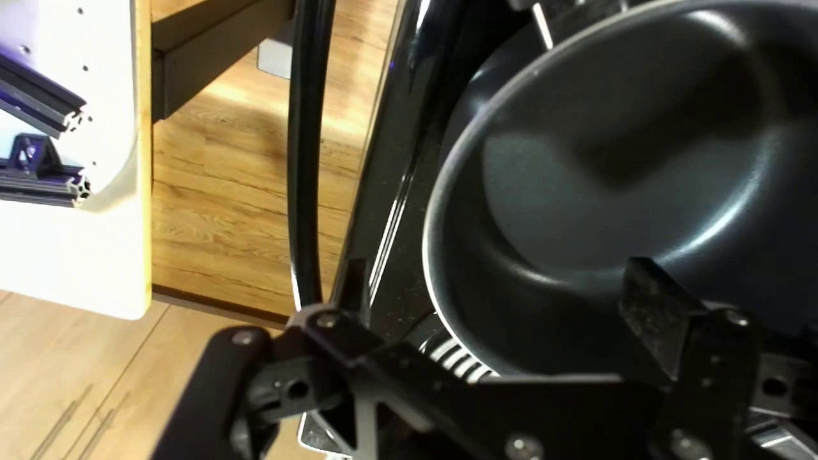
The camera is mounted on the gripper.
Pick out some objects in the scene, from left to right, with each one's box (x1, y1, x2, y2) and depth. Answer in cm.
- wooden cabinet: [0, 293, 167, 460], 123.6 cm
- wooden cabinet: [66, 306, 321, 460], 116.4 cm
- black stove: [300, 0, 531, 452], 22.4 cm
- black cooking pot: [422, 0, 818, 379], 24.4 cm

